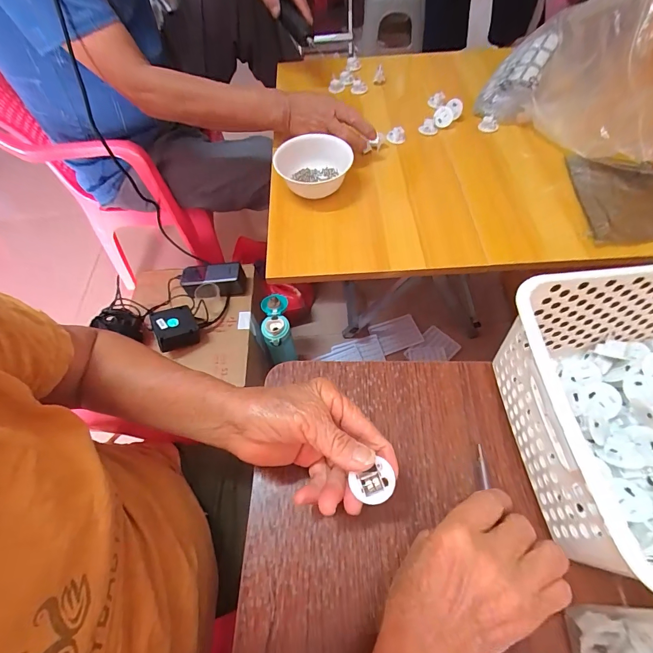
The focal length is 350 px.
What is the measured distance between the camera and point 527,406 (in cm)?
27.7

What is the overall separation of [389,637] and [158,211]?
86.5cm

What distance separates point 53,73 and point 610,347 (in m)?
0.902

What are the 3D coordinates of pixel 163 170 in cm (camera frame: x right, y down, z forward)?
(-35.6, -34.0, 77.1)

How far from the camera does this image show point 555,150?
599mm

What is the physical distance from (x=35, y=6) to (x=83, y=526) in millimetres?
708

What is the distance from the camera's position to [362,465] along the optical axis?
0.815 ft

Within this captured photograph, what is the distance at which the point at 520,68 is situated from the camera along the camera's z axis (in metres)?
0.632

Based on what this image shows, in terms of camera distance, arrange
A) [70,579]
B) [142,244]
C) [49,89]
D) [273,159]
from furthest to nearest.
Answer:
[142,244] → [49,89] → [273,159] → [70,579]

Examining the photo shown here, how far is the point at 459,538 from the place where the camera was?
0.219 meters

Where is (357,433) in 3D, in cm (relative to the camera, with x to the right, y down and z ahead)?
(2.3, 8.2, 27.0)

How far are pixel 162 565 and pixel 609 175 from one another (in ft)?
2.551

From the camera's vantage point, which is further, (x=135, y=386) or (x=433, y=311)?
(x=433, y=311)

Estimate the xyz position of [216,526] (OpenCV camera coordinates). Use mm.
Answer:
(-125, 227, 403)

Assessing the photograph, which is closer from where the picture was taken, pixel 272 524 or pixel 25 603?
pixel 25 603

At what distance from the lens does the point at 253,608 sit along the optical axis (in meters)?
0.270

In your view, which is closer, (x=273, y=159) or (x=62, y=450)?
(x=62, y=450)

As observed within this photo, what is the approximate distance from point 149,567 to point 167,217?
0.738 meters

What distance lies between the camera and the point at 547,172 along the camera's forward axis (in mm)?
617

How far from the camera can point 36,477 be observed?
0.210 m

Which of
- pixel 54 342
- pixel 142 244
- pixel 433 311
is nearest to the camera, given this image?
pixel 54 342

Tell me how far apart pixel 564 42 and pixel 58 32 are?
0.801 m

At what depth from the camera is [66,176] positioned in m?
0.836
